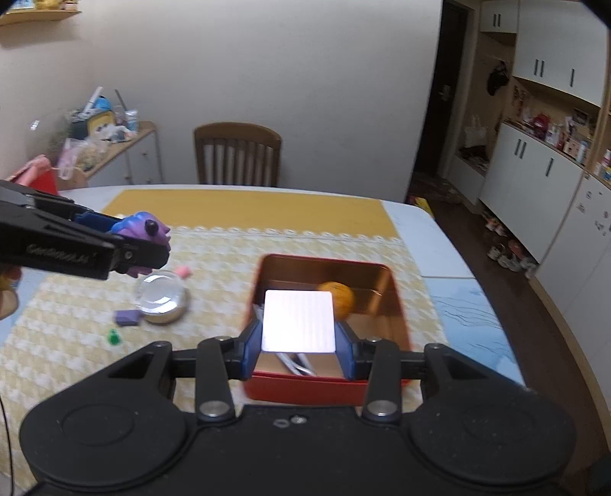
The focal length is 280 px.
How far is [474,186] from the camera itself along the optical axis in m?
2.364

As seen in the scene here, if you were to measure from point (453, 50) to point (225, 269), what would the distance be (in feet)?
10.532

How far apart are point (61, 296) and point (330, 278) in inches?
17.95

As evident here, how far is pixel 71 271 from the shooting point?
0.101 m

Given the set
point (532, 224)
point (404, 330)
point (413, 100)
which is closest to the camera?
point (404, 330)

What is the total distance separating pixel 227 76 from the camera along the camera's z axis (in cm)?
103.1

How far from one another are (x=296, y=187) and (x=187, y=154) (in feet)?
1.897

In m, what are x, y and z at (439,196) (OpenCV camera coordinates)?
(1.383, -0.639, 2.527)

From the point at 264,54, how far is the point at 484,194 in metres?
2.264

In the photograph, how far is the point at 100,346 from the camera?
0.304 metres

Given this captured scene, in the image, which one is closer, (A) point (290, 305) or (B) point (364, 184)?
(A) point (290, 305)

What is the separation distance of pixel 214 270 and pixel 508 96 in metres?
2.753

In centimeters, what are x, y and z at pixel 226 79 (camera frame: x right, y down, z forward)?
(-32.3, -79.8, 104.2)

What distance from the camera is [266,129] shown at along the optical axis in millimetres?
1073

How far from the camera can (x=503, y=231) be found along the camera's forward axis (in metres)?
2.049

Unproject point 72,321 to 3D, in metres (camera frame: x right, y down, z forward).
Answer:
(-0.347, 0.093, 0.324)

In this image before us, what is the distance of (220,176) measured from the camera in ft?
4.306

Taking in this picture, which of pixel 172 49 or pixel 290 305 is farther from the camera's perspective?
pixel 172 49

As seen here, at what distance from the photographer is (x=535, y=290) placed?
5.103 feet

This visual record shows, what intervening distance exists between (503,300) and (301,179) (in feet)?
4.862

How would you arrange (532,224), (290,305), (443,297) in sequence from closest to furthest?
1. (290,305)
2. (443,297)
3. (532,224)

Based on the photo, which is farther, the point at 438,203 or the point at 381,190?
the point at 438,203

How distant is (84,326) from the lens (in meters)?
0.323
